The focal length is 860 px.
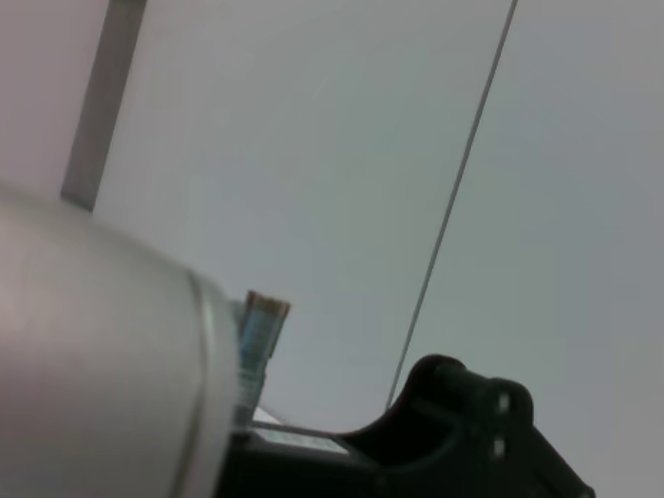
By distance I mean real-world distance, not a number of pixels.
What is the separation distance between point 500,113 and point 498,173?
0.127 feet

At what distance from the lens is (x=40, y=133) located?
89.9 cm

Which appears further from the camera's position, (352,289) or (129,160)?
(129,160)

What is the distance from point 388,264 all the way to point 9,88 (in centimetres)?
46.4

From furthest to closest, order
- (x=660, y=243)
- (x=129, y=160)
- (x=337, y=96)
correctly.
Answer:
(x=129, y=160), (x=337, y=96), (x=660, y=243)

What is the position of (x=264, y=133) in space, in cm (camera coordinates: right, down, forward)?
(-5.7, -9.7, 72.5)

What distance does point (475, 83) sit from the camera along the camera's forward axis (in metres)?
0.57

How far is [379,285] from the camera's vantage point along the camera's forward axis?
622mm

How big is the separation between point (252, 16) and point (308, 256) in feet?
0.73

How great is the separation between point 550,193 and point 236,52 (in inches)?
13.82

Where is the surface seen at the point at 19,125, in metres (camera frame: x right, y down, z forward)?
(-0.314, -0.125, 0.880)

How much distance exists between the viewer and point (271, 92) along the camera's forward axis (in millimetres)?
721

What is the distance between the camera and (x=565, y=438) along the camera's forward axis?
50.2 centimetres

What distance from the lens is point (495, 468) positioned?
0.528ft

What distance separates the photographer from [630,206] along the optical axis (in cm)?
48.3

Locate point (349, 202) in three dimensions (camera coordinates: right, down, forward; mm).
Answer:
(13, -35, 648)

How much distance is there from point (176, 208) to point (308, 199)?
183mm

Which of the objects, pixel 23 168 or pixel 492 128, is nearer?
pixel 492 128

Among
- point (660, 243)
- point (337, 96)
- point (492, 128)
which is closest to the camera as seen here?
point (660, 243)

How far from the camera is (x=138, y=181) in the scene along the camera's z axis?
86.2cm

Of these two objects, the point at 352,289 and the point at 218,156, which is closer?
the point at 352,289

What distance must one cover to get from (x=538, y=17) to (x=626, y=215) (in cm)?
13.8

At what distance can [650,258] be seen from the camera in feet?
1.55
